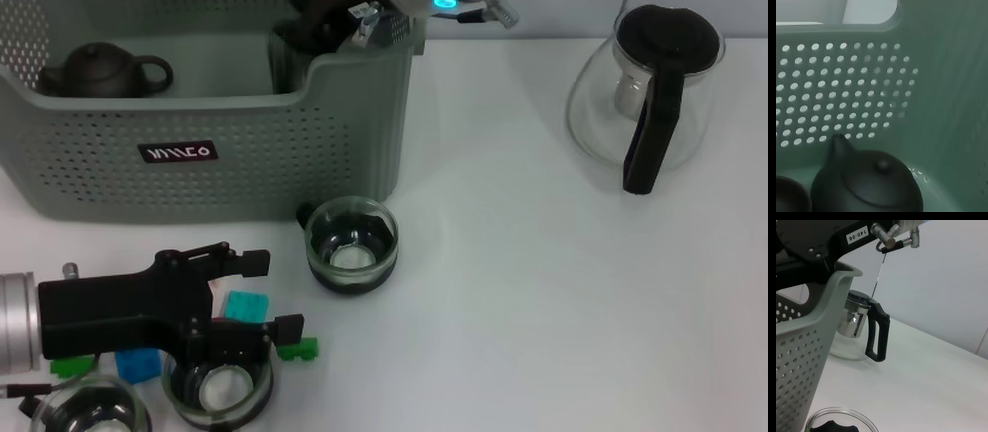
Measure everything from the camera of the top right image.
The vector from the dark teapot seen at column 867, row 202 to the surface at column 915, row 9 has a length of 13.4 centimeters.
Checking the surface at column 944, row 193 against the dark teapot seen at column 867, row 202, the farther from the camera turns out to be the surface at column 944, row 193.
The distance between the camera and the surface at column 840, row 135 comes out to 43.0 centimeters.
